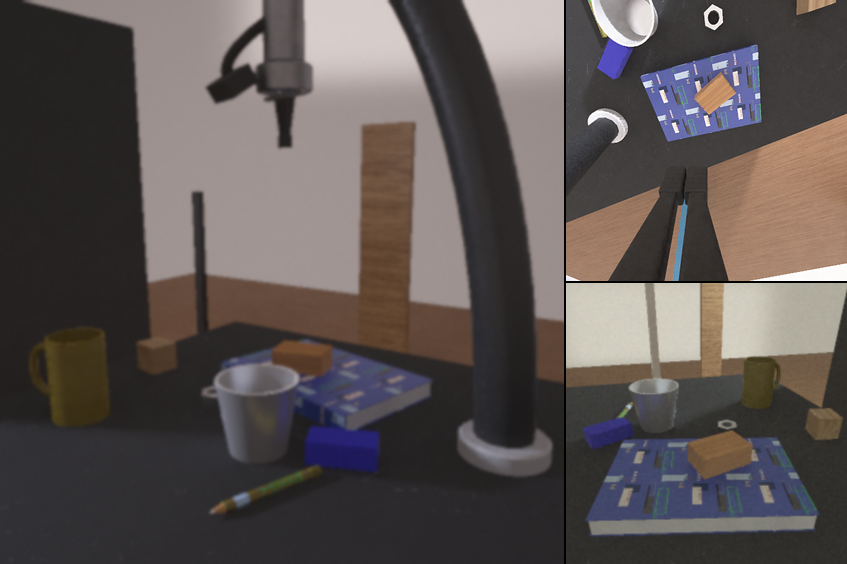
- Could you work out the distance between the nut at pixel x=720, y=16 and the cup at pixel x=624, y=8? No need to be exact.
- 17 cm
- Depth estimate for the nut at pixel x=720, y=16, please. No need to be exact.
- 29 cm
- Tell me if the book at pixel x=691, y=79 is beyond 20 cm from the camera. True or false?
- true
- closer to camera: the spot at pixel x=622, y=60 or the spot at pixel x=717, y=218?
- the spot at pixel x=622, y=60
- What depth does the camera see the cup at pixel x=624, y=8 at? No need to be exact.
- 28 cm
- how far away is the spot at pixel x=638, y=3 from the book at pixel x=691, y=79
No need to be exact.
- 15 cm
- What's the z-distance of the block at pixel x=715, y=93 from the camera? No need to be exact.
- 32 cm
- camera to the spot at pixel x=797, y=173 distance pls
No need to be exact.
- 182 cm
